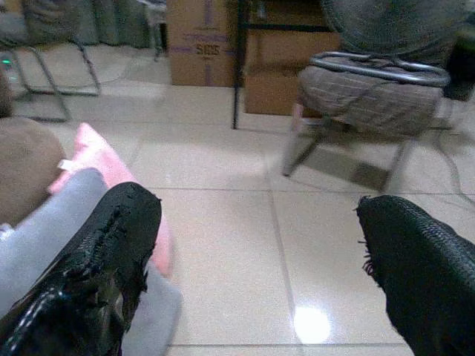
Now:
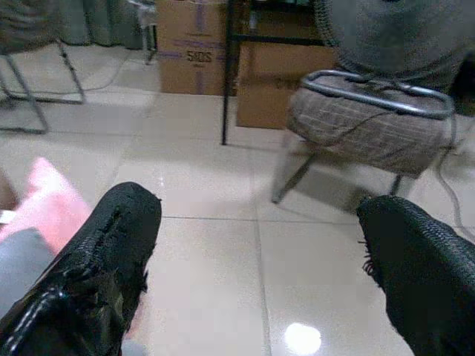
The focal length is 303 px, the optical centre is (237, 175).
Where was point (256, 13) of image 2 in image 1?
[264, 4]
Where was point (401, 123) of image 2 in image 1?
[402, 90]
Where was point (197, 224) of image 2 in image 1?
[215, 195]
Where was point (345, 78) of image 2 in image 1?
[349, 58]
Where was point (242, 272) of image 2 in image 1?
[260, 233]
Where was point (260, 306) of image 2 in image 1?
[278, 260]
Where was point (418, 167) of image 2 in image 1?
[419, 129]
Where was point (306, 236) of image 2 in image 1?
[317, 203]
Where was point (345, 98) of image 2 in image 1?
[350, 72]
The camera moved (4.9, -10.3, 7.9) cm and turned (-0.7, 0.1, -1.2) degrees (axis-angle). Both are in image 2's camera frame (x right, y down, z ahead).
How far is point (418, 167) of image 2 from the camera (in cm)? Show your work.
Match in image 1: (419, 129)
Lens distortion: small
Without the rotation = (419, 129) rotated by (0.7, -0.1, 1.2) degrees = (420, 129)
Shift in y = 129 - 167 = -38 px
Pixels from centre = 129 - 175 = -46 px
Depth = (focal length × move down - pixels from centre × move ahead) / shift = (303 × (-10.3) - (-46) × 7.9) / (-38) = (-3120.9 - (-363.4)) / (-38) = -2757.5 / (-38) = 72.6 cm
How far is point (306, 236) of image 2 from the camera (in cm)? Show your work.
Match in image 1: (317, 203)
Lens distortion: small
Without the rotation = (317, 203) rotated by (0.7, -0.1, 1.2) degrees = (316, 201)
Shift in y = 201 - 236 = -35 px
Pixels from centre = 201 - 175 = 26 px
Depth = (focal length × move down - pixels from centre × move ahead) / shift = (303 × (-10.3) - 26 × 7.9) / (-35) = (-3120.9 - 205.4) / (-35) = -3326.3 / (-35) = 95.0 cm
